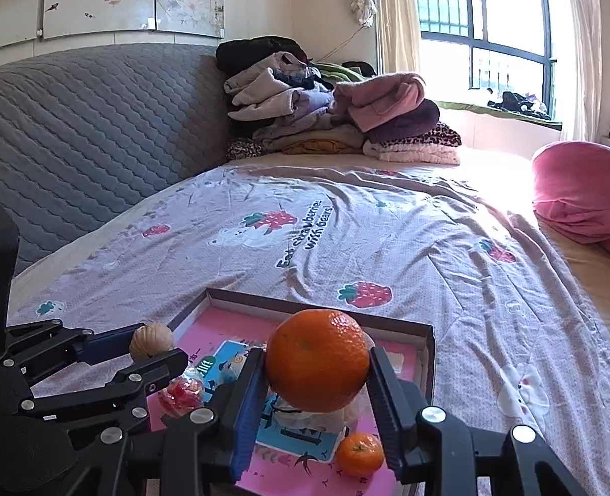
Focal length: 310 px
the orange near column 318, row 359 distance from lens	98 millimeters
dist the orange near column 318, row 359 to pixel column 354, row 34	2804 millimeters
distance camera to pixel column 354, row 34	2154 millimeters
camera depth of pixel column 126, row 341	173 millimeters
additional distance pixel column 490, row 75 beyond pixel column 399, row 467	2374 millimeters
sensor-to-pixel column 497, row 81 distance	2430 millimeters
